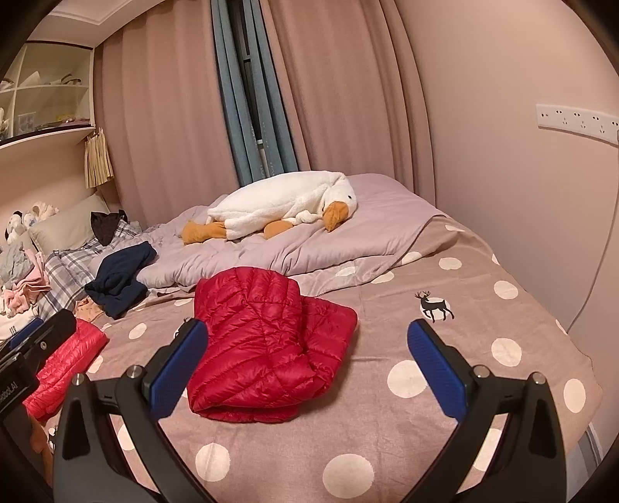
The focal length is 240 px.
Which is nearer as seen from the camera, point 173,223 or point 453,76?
point 453,76

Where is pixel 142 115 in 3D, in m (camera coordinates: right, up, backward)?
(-1.184, 0.978, -1.156)

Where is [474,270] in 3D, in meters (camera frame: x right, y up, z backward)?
(0.434, -0.045, -0.518)

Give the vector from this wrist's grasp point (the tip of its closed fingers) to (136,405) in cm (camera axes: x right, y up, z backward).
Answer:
(-5.3, -0.9, 8.4)

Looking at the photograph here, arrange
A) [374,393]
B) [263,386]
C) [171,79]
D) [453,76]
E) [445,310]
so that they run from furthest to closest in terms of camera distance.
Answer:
[171,79] → [453,76] → [445,310] → [374,393] → [263,386]

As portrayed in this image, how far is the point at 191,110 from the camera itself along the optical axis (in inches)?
47.15

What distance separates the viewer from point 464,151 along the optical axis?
3.281ft

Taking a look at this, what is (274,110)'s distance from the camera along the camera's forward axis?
121.4 cm

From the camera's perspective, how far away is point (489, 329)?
0.35 metres

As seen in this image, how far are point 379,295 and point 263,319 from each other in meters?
0.29

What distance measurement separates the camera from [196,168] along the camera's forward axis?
54.12 inches

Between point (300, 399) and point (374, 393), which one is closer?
point (300, 399)

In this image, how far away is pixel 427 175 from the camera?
138.2cm

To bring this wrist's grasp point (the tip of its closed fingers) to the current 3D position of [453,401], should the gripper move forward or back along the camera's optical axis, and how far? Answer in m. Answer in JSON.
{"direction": "back", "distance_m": 0.068}

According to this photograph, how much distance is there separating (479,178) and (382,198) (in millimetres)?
557

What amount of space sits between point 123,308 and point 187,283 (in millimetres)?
284

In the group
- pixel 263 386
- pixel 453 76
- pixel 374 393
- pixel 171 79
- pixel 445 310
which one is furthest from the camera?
pixel 171 79

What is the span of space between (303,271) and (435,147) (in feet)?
4.18

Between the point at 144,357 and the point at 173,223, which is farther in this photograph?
the point at 173,223

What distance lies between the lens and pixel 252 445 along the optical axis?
0.868 ft

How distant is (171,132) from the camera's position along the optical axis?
124.8cm

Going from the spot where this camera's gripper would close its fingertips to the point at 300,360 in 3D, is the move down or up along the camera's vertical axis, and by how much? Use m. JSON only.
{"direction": "down", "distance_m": 0.108}

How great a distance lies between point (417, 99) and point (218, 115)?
4.116 feet

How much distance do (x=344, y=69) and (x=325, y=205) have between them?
0.97 metres

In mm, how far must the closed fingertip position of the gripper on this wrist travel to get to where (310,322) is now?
293

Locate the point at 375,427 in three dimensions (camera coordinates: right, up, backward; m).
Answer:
(0.095, -0.252, -0.269)

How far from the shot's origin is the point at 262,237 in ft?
2.74
